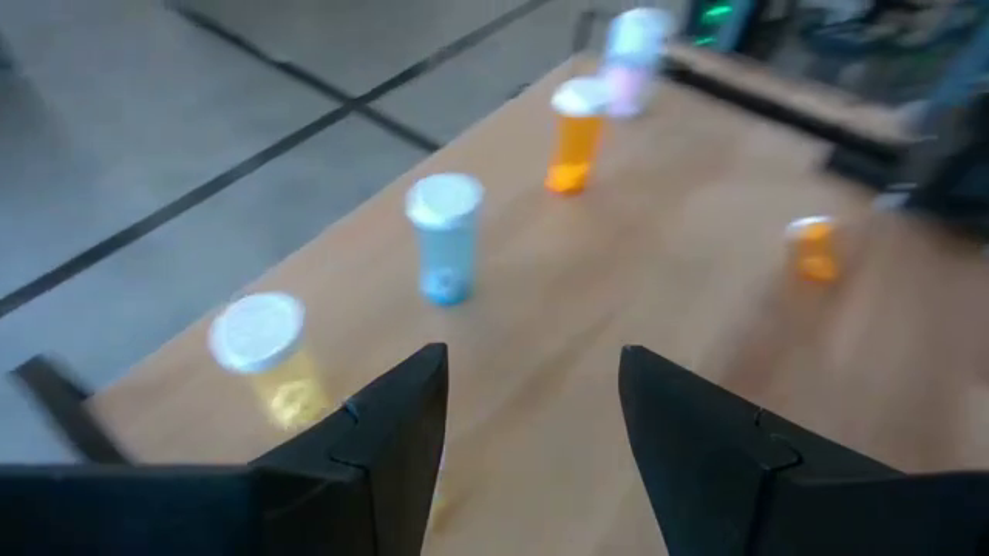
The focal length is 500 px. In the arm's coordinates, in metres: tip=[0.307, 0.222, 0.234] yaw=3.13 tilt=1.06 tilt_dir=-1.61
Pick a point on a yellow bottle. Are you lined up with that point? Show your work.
Yellow bottle: at (255, 331)
Where the gripper would land if lowered vertically: (514, 512)
Error right in the picture ≈ -0.086 m
Error up in the picture ≈ 0.036 m
Picture right, in the arm's axes = (cos(yaw), sin(yaw)) = (cos(3.13), sin(3.13)) = (-1.000, 0.012)
Picture up, in the arm's axes = (-sin(yaw), cos(yaw)) = (-0.012, -1.000)
Move = error right × picture right + error up × picture up = -0.086 × (-1.000, 0.012) + 0.036 × (-0.012, -1.000) = (0.086, -0.037) m
New position = tip + move = (0.307, 0.222) + (0.086, -0.037) = (0.393, 0.185) m
Length of the move = √(0.086² + (-0.037)²) = 0.094 m
Lined up (within 0.02 m)? 0.094 ≥ 0.02, so no
